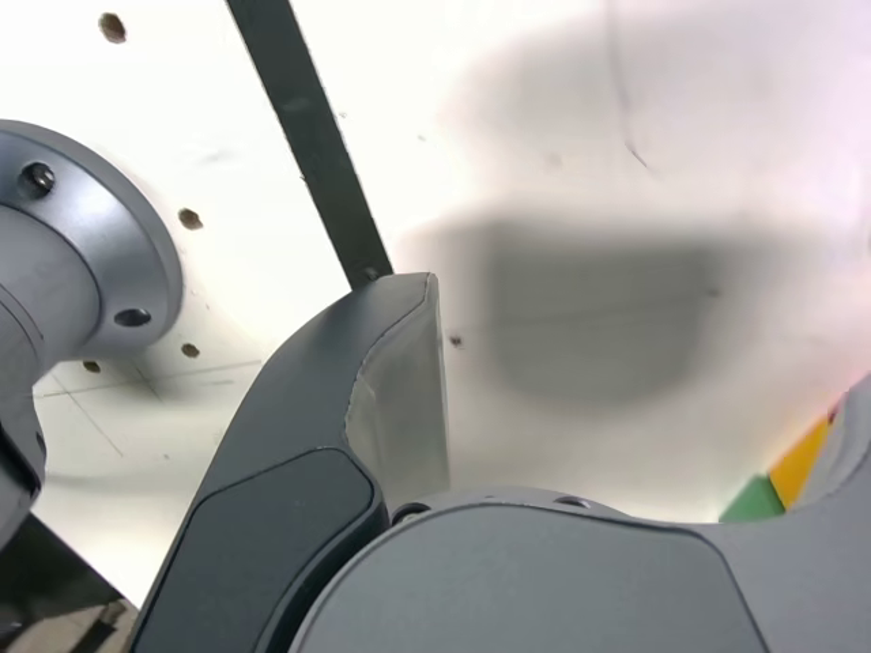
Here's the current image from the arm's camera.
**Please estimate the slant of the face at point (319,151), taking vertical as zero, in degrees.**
90 degrees

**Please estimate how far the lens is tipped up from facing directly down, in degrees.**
36 degrees

